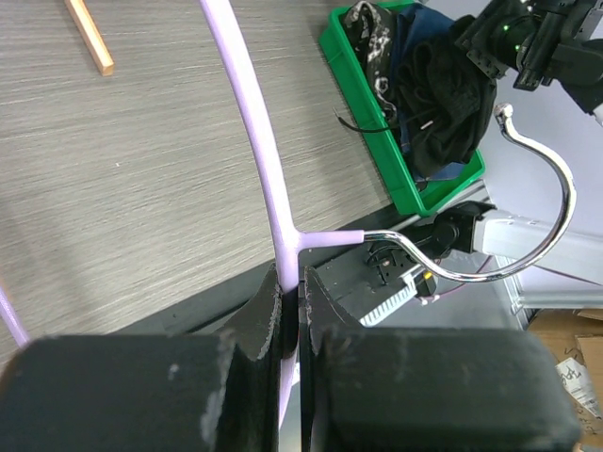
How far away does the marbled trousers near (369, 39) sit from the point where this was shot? 22.0 inches
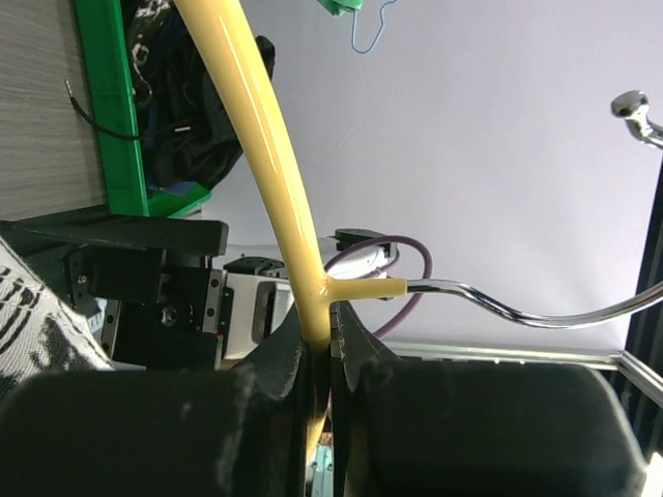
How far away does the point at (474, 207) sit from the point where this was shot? 32.3 inches
